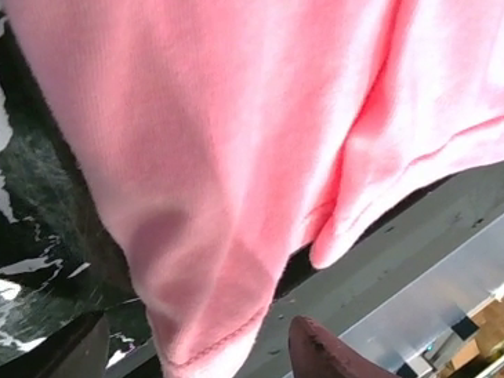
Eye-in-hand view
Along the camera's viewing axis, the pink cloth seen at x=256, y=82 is 10 cm out.
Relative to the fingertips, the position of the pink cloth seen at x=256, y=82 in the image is higher.
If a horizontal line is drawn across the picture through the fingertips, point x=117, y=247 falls above it.
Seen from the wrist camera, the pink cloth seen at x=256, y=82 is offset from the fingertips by 1 cm right.
